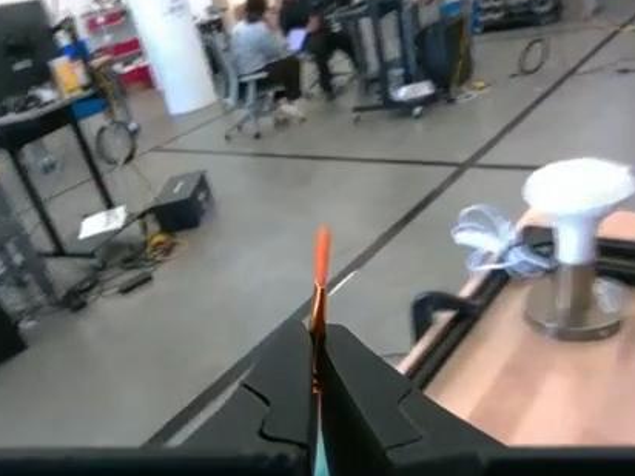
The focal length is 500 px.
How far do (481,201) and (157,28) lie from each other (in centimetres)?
410.7

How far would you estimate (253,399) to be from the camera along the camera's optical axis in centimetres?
6.9

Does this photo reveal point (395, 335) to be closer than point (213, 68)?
Yes

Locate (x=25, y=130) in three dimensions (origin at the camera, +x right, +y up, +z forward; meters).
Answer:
(-1.603, 0.595, 2.603)

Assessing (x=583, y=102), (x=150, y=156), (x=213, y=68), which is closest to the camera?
(x=583, y=102)

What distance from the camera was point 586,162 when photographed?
52.2 centimetres

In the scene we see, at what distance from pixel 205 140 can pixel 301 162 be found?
1478 millimetres

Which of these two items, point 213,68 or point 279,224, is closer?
point 279,224

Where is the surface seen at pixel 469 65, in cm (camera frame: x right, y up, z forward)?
(125.0, 143.5, 435.6)

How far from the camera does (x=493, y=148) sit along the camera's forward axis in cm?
318.8

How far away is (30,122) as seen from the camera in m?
2.583

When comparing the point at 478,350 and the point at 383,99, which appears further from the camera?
the point at 383,99

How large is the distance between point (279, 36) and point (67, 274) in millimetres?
2739

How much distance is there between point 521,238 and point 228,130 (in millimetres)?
4499

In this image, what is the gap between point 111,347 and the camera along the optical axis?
85.94 inches

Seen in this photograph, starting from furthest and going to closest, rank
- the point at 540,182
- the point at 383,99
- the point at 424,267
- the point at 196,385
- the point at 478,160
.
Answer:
the point at 383,99
the point at 478,160
the point at 424,267
the point at 196,385
the point at 540,182

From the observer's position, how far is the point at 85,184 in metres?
4.096

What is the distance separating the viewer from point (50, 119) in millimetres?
2673

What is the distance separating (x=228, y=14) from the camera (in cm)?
554.5

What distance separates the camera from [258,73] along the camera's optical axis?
4294 millimetres

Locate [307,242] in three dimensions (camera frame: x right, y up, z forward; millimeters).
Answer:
(-60, -26, 2671)

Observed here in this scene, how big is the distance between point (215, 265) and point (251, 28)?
2.450 m

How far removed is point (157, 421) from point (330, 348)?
1854 mm
